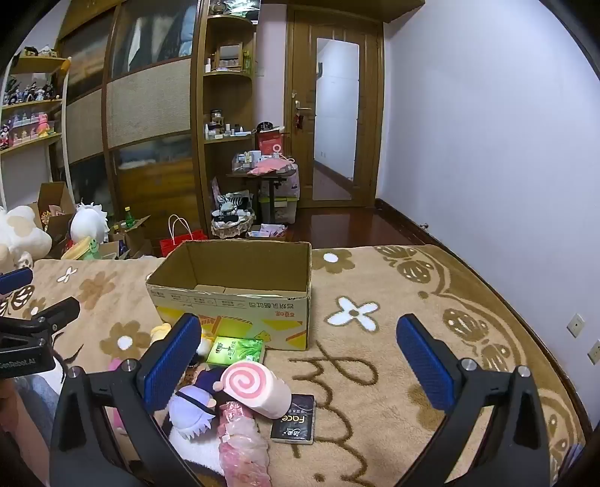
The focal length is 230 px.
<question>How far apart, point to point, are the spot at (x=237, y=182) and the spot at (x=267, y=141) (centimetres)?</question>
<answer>41 centimetres</answer>
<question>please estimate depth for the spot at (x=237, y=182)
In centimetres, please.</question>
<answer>157 centimetres</answer>
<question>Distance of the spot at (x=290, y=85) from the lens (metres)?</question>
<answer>1.58 metres</answer>
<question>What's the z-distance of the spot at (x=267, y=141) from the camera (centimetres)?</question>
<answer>165 centimetres</answer>
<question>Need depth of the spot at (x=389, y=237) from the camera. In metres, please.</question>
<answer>1.73 metres</answer>
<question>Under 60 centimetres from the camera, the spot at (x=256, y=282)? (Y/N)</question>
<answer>Y</answer>
